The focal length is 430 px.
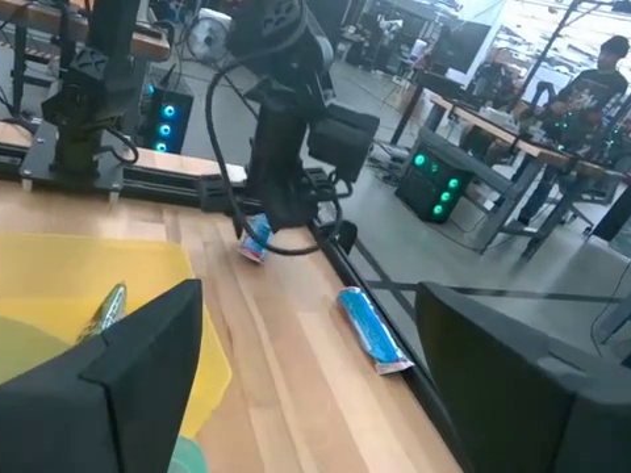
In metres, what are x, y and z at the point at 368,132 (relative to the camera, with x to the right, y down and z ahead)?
(0.056, -0.114, 0.466)

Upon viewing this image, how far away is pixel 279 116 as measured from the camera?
1.527 feet

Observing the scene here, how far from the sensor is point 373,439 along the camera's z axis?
0.399m

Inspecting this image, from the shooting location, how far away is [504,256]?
11.350ft

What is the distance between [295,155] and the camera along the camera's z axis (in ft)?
1.645

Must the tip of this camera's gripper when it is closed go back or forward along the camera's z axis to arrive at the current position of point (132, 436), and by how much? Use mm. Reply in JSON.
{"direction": "back", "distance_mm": 47}

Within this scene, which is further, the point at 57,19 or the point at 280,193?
the point at 57,19

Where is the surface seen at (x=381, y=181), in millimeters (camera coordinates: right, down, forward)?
(604, -508, 4006)

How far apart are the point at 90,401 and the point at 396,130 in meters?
4.783

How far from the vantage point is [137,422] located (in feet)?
0.211

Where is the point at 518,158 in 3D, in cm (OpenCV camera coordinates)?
(160.8, -62.6, 352.6)

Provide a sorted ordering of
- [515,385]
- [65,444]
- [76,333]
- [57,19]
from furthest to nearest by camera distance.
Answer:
1. [57,19]
2. [76,333]
3. [515,385]
4. [65,444]

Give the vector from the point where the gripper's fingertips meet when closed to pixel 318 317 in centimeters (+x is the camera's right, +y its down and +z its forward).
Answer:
(0.3, 8.1, 41.2)

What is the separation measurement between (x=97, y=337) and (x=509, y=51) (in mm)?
4774

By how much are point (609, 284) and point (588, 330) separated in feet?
3.641

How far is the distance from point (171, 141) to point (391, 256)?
1.529 m

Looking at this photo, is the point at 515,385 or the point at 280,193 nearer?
the point at 515,385

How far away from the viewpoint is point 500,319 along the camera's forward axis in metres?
0.084

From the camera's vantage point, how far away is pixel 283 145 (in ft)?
1.593

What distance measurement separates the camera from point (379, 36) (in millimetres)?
5106

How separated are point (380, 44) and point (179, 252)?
5308 millimetres

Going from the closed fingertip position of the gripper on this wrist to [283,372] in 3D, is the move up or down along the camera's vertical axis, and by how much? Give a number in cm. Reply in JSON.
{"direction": "down", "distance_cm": 11.9}

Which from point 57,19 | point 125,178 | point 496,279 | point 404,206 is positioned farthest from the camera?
point 404,206

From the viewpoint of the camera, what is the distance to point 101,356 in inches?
2.49

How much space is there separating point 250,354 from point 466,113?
3.571 m

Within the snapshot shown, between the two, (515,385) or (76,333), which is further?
(76,333)

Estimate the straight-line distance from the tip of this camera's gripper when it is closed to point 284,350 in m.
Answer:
0.358
